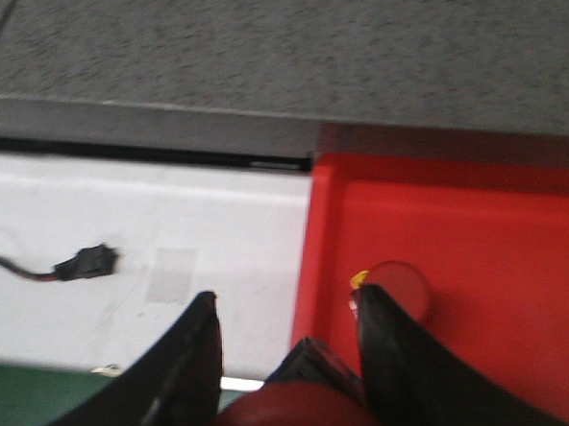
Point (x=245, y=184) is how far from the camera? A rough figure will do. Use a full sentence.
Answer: Point (x=245, y=184) has a depth from the camera of 37 cm.
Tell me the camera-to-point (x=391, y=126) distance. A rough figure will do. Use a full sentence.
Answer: The distance from the camera to point (x=391, y=126) is 27 cm.
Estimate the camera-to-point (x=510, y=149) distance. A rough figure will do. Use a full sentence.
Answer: The distance from the camera to point (x=510, y=149) is 28 cm.
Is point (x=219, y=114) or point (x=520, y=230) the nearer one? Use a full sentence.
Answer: Checking point (x=219, y=114) against point (x=520, y=230), the one with less depth is point (x=219, y=114).
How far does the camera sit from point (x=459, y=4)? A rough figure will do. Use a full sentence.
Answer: Measured from the camera, point (x=459, y=4) is 30 cm away.
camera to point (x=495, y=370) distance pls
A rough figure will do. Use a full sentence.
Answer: The z-distance from the camera to point (x=495, y=370) is 30 cm.
